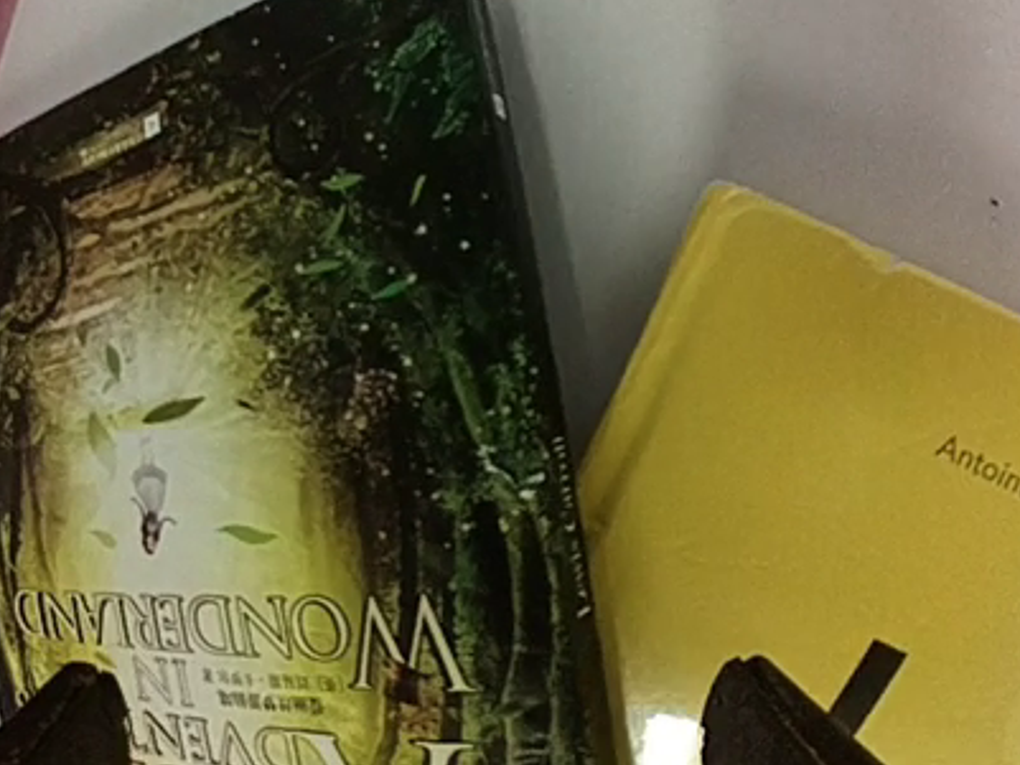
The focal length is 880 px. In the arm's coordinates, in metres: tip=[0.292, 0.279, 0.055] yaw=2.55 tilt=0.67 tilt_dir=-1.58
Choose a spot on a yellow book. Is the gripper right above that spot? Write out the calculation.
Yellow book: pixel (901, 522)
Spot straight below the gripper: (524, 628)
Offset right in the image ≈ 0.056 m
Offset up in the image ≈ 0.015 m
Image right, in the arm's axes = (cos(yaw), sin(yaw)) = (cos(2.55), sin(2.55)) = (-0.830, 0.558)
Image up, in the arm's axes = (-sin(yaw), cos(yaw)) = (-0.558, -0.830)
Move = offset right · image right + offset up · image up = 0.056 · (-0.830, 0.558) + 0.015 · (-0.558, -0.830) = (-0.055, 0.019) m
Target = tip + move = (0.292, 0.279) + (-0.055, 0.019) = (0.237, 0.298) m
Length of the move = √((-0.055)² + 0.019²) = 0.058 m
Lined up (within 0.02 m)? 0.058 ≥ 0.02, so no
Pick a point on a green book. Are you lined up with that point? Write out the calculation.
Green book: pixel (291, 496)
Spot straight below the gripper: (524, 628)
Offset right in the image ≈ -0.041 m
Offset up in the image ≈ 0.017 m
Image right, in the arm's axes = (cos(yaw), sin(yaw)) = (cos(2.55), sin(2.55)) = (-0.830, 0.558)
Image up, in the arm's axes = (-sin(yaw), cos(yaw)) = (-0.558, -0.830)
Move = offset right · image right + offset up · image up = -0.041 · (-0.830, 0.558) + 0.017 · (-0.558, -0.830) = (0.025, -0.037) m
Target = tip + move = (0.292, 0.279) + (0.025, -0.037) = (0.317, 0.242) m
Length of the move = √(0.025² + (-0.037)²) = 0.045 m
Lined up (within 0.02 m)? 0.045 ≥ 0.02, so no
